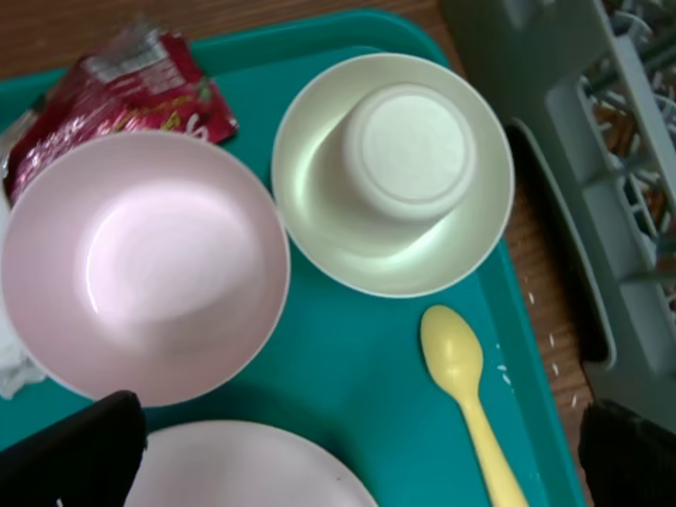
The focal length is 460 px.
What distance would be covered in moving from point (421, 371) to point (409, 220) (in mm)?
114

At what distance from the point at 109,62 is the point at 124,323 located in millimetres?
122

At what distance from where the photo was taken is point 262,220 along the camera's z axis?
0.735ft

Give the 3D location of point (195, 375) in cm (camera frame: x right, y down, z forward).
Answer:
(-6.6, 5.7, 21.6)

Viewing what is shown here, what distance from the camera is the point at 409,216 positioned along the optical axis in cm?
18.0

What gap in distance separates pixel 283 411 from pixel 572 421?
0.18 meters

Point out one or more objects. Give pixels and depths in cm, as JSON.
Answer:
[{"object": "cup", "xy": [404, 141], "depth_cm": 17.9}, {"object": "teal tray", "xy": [351, 351], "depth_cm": 25.6}]

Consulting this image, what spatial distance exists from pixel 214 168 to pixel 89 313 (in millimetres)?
92

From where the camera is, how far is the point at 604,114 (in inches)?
11.11

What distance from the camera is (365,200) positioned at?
178mm

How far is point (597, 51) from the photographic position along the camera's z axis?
0.19 metres

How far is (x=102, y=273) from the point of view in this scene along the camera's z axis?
0.23 metres

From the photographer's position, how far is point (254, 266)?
244 mm

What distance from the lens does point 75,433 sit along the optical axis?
0.248 ft

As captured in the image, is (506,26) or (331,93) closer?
(331,93)

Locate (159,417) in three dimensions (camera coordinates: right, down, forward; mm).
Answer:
(-92, 86, 243)

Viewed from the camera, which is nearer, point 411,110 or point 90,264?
point 411,110

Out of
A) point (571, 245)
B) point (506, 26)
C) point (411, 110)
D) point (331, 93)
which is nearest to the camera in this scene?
point (411, 110)
